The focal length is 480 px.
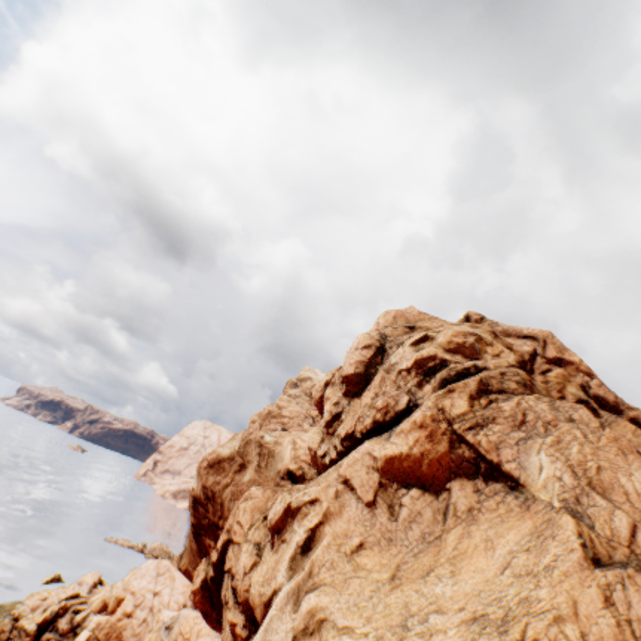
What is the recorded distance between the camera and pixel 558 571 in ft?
61.8

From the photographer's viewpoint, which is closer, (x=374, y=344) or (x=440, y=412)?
(x=440, y=412)

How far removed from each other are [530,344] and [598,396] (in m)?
5.00

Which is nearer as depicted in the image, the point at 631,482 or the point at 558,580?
the point at 558,580

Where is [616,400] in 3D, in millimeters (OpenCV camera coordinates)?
(18732, 5118, 31709)

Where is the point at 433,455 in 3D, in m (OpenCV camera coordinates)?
(5.35, 6.50, 23.57)

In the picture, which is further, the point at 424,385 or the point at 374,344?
the point at 374,344

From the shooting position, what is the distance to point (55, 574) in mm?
63590

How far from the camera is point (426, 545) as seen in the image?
850 inches

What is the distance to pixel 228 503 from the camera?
3829 cm

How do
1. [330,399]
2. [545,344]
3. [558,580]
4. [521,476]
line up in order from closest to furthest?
[558,580]
[521,476]
[330,399]
[545,344]

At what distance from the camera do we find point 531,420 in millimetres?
24915

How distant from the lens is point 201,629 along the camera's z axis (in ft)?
111

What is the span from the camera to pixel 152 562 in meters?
51.3

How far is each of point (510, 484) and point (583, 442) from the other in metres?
4.64

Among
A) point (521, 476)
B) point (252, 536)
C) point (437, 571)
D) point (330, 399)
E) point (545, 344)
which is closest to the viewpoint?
point (437, 571)

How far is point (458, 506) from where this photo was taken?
22674 millimetres

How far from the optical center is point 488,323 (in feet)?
115

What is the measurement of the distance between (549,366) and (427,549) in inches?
643

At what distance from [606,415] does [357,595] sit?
20.6m

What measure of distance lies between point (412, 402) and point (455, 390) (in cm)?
230

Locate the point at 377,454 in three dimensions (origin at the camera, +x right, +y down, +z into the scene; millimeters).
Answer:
(2695, 6555, 23867)

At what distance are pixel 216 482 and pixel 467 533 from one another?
24.1 meters
